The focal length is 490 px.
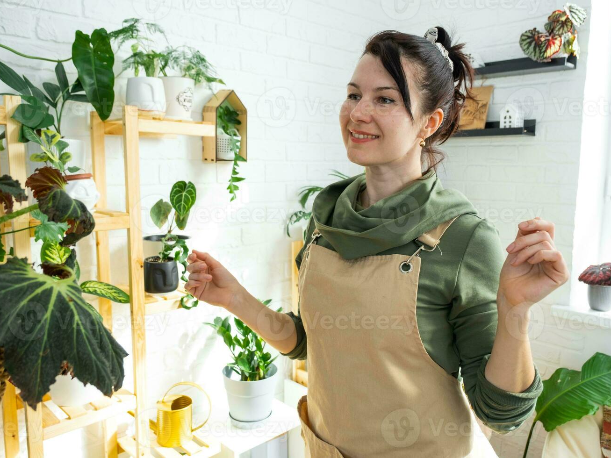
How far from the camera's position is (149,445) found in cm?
164

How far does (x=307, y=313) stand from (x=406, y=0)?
2.03 metres

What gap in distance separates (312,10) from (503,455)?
219cm

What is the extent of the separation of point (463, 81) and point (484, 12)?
128cm

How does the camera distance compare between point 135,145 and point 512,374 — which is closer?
point 512,374

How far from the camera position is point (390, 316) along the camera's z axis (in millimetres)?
1007

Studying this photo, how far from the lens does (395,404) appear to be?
101cm

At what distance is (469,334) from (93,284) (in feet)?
3.14

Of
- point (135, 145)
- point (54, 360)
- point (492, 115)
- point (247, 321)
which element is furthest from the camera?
point (492, 115)

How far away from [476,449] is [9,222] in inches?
49.2

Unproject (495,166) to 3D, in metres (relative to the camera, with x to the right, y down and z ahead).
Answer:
(0.88, -0.29, 2.28)

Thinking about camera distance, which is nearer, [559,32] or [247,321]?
[247,321]

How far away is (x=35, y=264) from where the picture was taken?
147 centimetres

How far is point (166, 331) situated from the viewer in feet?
6.13

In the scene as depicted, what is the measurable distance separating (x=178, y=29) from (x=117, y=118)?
1.48 feet

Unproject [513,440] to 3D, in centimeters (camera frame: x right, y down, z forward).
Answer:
(92, 94, 219)

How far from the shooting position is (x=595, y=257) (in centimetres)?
214

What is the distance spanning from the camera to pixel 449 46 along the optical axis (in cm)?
117

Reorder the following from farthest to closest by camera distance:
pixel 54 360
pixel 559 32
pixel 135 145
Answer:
pixel 559 32 > pixel 135 145 > pixel 54 360

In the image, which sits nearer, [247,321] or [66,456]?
[247,321]

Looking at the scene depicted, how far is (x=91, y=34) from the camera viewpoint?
1372mm

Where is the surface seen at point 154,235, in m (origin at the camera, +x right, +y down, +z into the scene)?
(-0.53, 0.02, 1.76)

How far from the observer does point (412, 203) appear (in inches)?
41.8
